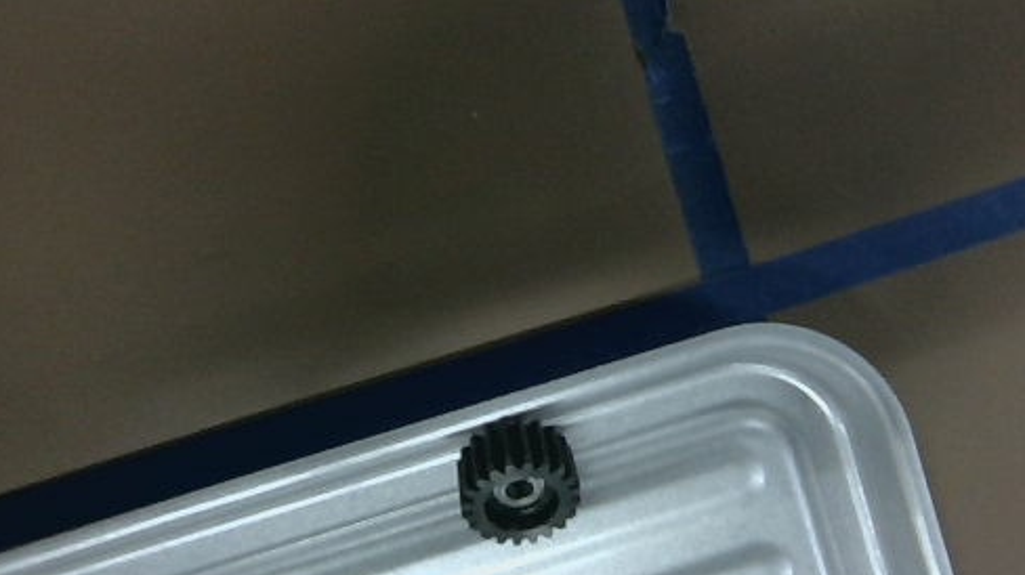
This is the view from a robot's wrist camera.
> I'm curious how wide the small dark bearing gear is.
2.1 cm.
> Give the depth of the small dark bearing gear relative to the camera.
17.2 cm.
